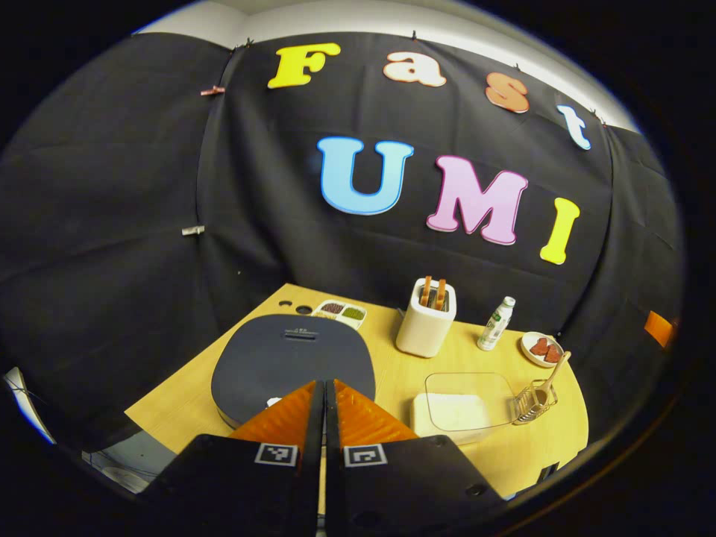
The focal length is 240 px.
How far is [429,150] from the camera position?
0.714 meters

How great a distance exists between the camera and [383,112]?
0.676 meters

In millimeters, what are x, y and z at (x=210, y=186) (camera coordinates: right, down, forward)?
(-602, -396, 804)

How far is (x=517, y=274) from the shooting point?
32.21 inches

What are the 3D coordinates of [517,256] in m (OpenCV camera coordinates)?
(0.639, -0.054, 0.794)

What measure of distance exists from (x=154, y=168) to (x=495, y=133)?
48.63 inches

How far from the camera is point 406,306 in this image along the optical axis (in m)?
0.951

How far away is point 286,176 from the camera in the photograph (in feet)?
2.651

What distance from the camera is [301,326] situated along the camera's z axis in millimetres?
407

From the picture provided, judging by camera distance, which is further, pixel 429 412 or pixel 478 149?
pixel 478 149

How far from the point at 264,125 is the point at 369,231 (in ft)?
2.105

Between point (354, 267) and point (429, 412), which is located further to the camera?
point (354, 267)

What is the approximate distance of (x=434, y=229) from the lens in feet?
2.695

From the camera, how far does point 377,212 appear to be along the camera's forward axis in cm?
83.0

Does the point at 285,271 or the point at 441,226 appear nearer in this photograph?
the point at 441,226

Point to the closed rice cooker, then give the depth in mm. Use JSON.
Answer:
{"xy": [294, 358], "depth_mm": 330}

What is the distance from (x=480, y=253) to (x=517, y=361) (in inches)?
18.26

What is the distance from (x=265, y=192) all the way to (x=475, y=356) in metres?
0.989
